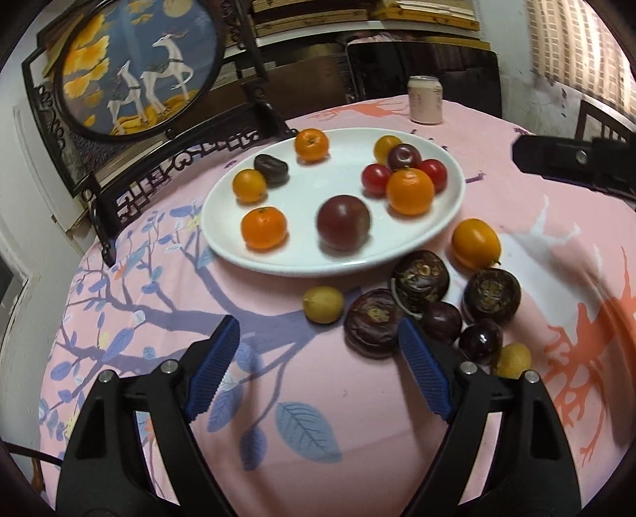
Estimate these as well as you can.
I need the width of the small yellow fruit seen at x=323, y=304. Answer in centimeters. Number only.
2.5
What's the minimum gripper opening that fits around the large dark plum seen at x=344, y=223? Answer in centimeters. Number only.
3.8
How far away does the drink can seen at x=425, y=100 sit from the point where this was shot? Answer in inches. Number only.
13.3
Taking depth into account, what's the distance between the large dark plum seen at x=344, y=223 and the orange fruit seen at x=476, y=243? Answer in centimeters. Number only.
9.1
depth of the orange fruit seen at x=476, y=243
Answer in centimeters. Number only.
13.8
